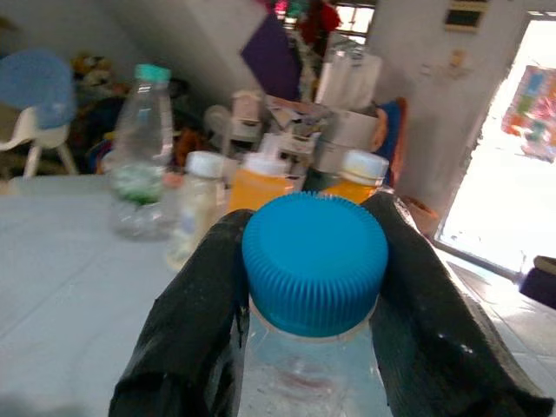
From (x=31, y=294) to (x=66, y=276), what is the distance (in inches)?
1.48

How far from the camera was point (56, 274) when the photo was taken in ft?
1.11

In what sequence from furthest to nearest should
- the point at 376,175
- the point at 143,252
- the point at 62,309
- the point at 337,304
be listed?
the point at 143,252 > the point at 62,309 > the point at 376,175 > the point at 337,304

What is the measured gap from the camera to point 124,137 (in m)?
0.40

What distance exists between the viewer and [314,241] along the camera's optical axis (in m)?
0.07

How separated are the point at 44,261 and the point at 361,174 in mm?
324

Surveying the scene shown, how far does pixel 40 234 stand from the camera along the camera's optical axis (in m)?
0.40

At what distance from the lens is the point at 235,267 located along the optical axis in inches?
2.60

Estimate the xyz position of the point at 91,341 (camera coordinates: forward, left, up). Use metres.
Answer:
(0.274, 0.146, -0.107)

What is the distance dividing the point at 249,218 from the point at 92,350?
0.25 meters

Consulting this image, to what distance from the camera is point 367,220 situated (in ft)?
0.24

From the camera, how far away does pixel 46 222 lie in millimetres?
426

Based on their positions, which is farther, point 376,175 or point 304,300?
point 376,175

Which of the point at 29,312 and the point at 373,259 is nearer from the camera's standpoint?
the point at 373,259

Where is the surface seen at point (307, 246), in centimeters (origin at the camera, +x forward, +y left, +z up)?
(6.9, -0.6, -0.8)

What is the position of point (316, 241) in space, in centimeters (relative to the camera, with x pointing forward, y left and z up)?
(7.0, -0.8, -0.7)

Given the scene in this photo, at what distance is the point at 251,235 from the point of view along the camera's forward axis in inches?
2.87

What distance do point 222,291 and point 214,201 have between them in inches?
12.09

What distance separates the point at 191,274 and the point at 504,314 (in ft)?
1.93

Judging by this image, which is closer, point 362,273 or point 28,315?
point 362,273

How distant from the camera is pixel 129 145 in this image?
0.40 metres

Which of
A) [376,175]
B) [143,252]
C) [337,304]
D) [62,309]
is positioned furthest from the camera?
[143,252]

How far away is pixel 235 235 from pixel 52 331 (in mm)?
278
